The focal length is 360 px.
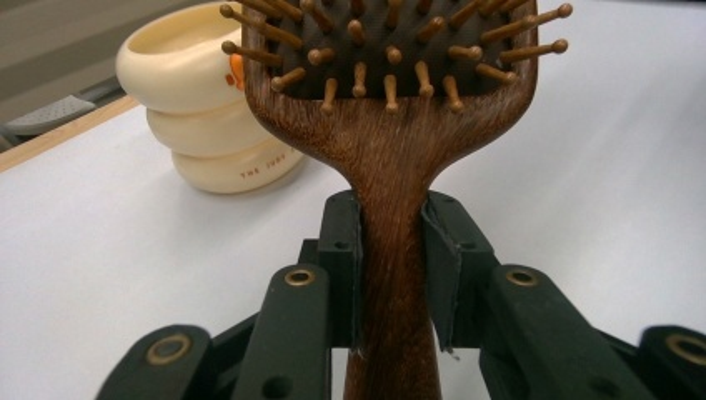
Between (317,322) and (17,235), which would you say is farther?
(17,235)

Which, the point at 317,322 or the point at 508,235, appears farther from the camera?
the point at 508,235

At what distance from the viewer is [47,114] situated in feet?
4.864

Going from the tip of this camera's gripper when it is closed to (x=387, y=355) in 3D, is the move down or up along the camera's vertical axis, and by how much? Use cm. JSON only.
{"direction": "down", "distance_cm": 3.1}

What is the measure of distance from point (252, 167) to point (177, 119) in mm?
51

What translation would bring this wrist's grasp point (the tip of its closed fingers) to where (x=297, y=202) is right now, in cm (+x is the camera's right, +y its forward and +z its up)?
(-4.7, 12.8, 0.6)

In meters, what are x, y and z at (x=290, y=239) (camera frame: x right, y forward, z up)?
(-0.038, 0.220, -0.024)

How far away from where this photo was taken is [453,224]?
8.4 centimetres

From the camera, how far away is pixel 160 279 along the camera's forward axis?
213mm

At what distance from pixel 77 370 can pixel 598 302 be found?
255 mm

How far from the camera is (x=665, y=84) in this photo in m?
0.277

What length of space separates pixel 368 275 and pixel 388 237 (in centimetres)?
1.1

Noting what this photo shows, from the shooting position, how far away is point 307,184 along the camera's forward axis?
0.253 m

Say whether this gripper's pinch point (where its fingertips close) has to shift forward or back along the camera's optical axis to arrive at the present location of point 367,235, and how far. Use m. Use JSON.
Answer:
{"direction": "back", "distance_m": 0.022}

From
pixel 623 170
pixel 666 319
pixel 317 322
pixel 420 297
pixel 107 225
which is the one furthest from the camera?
pixel 107 225

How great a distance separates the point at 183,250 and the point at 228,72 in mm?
113

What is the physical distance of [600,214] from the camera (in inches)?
7.90

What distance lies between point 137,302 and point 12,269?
10.8cm

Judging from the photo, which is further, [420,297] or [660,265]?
[660,265]

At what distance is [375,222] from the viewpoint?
3.60 inches

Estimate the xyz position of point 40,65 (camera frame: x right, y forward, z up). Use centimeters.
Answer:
(-94.4, 108.3, 40.5)

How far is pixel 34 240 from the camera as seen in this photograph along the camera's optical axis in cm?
25.2

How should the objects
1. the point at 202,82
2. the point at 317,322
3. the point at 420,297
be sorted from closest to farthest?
the point at 317,322 → the point at 420,297 → the point at 202,82

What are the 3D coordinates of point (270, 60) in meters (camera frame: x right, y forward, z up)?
(-0.021, 0.090, 0.035)

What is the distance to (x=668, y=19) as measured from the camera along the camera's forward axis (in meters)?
0.349

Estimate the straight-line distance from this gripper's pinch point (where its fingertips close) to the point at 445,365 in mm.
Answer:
84

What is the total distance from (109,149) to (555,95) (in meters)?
0.384
